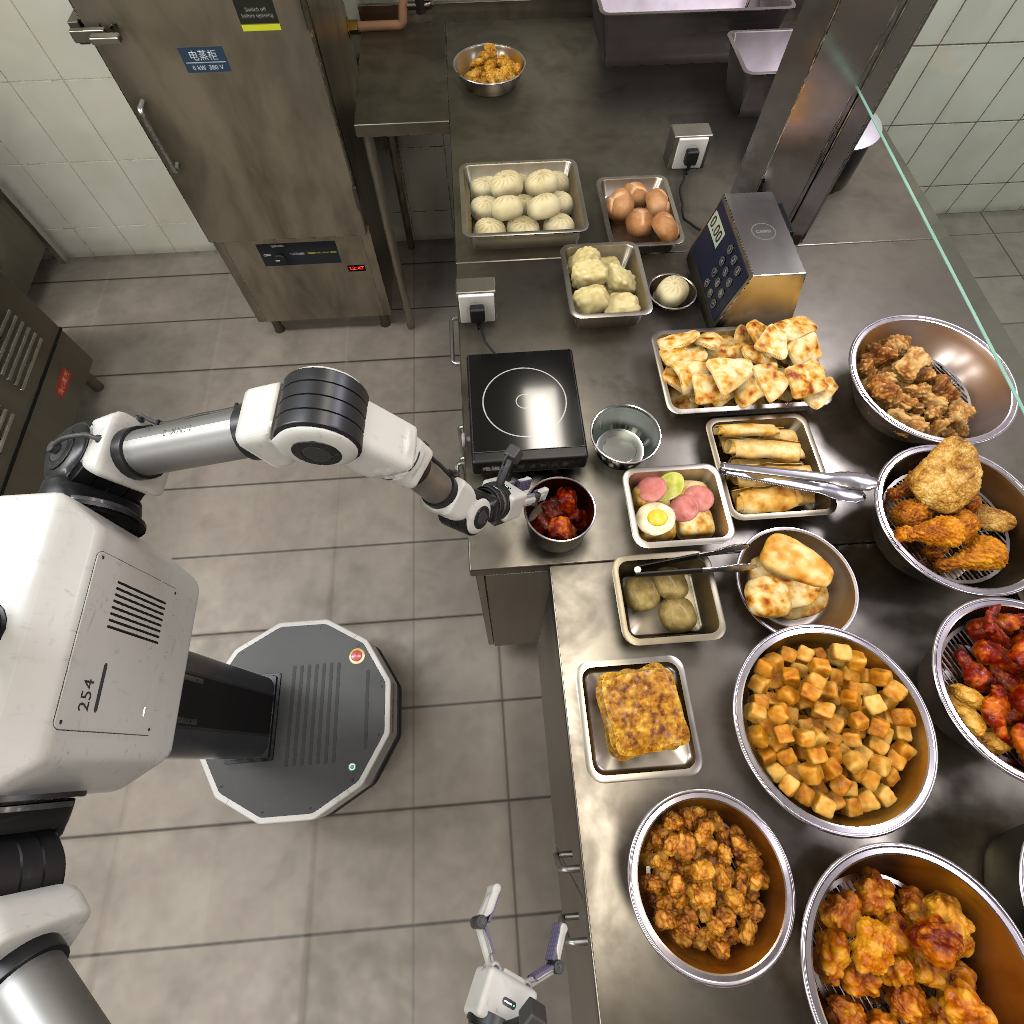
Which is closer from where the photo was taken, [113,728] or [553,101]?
[113,728]

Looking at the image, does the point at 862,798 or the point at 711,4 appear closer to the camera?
the point at 862,798

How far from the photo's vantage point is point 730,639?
101.7 centimetres

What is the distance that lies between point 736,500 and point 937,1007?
2.611ft

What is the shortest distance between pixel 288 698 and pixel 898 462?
5.392ft

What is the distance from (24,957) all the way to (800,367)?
1439 mm

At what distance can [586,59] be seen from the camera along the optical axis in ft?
6.039

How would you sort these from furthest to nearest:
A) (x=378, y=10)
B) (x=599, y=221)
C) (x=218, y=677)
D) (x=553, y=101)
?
(x=378, y=10) → (x=553, y=101) → (x=599, y=221) → (x=218, y=677)

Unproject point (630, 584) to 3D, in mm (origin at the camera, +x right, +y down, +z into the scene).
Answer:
(227, 139, 1028)

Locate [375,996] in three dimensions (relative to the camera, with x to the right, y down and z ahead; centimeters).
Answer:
(-38.0, 134.8, 149.6)

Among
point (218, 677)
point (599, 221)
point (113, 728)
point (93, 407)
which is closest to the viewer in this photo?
point (113, 728)

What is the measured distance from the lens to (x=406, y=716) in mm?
1801

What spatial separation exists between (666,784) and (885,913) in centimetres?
33.4

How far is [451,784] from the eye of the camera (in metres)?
1.717

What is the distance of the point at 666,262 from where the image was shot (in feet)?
4.706

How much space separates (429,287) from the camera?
8.597ft

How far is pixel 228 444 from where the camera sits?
637 mm

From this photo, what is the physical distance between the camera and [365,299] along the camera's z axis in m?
2.323

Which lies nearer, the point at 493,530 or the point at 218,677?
the point at 493,530

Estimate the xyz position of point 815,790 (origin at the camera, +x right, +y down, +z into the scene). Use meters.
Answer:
(0.473, 0.434, 0.837)

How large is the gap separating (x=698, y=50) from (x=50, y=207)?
2.818 metres

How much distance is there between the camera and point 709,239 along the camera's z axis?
1.311 meters

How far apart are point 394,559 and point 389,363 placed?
941 millimetres
